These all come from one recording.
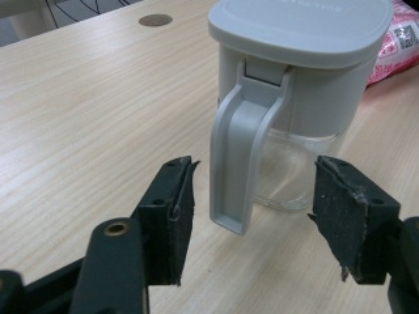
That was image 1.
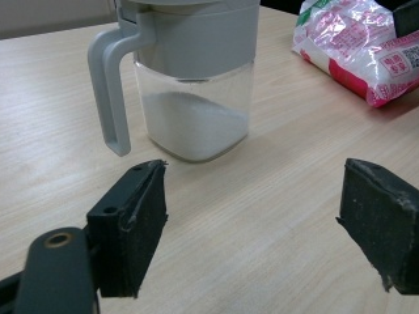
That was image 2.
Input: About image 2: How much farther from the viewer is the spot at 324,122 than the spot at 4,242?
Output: The spot at 324,122 sits 3.5 inches further back.
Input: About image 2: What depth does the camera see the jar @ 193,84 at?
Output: 6.8 inches from the camera.
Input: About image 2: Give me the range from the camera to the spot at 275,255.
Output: The camera is 6.0 inches from the spot at 275,255.
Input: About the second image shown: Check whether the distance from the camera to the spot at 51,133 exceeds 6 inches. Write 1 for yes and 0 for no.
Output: 1
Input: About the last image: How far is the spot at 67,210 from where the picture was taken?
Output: 7.2 inches, roughly.
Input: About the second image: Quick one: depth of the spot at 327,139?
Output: Somewhere near 9.2 inches.
